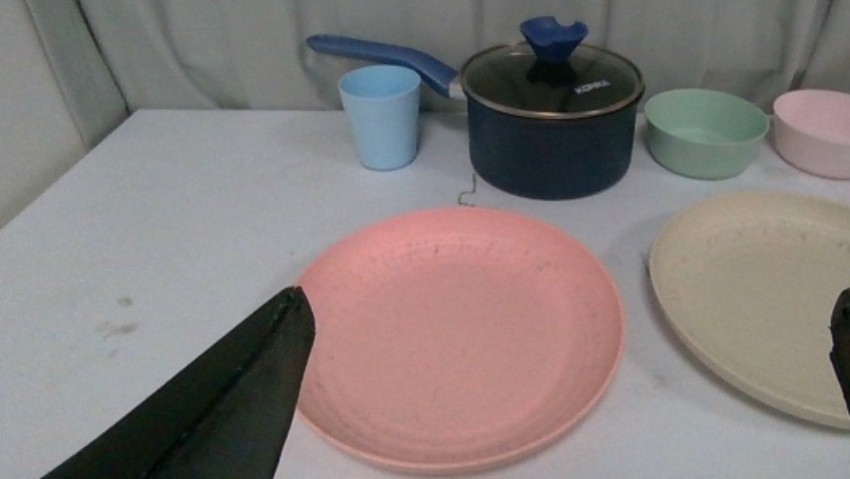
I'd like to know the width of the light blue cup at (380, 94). It measures about 0.062 meters.
